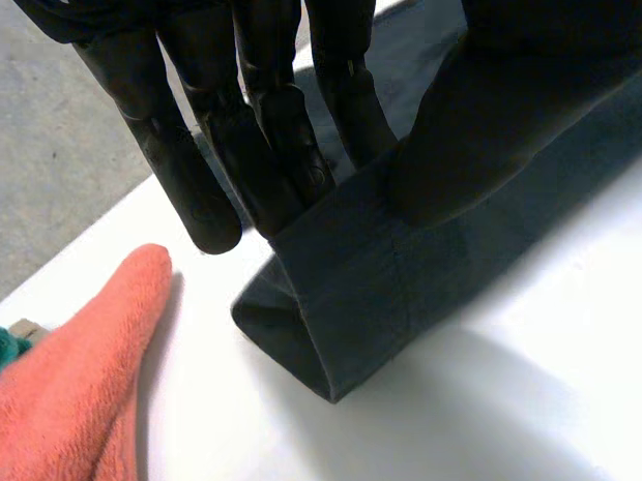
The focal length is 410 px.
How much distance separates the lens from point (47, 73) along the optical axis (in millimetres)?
529

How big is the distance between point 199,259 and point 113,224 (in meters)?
0.276

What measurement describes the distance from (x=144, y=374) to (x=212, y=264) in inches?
3.68

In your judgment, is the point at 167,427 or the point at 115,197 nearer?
the point at 167,427

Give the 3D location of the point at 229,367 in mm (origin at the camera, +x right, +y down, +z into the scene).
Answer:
(-51, 71, 225)

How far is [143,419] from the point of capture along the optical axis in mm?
226

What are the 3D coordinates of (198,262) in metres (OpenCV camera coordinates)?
(-0.099, 0.018, 0.329)

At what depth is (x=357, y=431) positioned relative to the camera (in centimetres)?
16.5

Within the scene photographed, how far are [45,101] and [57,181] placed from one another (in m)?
0.105

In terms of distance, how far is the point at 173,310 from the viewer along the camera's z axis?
29.4cm

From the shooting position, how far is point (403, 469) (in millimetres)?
149

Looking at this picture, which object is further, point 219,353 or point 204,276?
point 204,276

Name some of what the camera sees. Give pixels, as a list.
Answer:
- hem (336, 304)

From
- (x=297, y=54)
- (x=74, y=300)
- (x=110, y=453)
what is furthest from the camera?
(x=297, y=54)

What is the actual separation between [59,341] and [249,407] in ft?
0.509

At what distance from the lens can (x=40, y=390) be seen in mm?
229

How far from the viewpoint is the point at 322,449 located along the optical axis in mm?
167

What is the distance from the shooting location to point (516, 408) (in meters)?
0.150
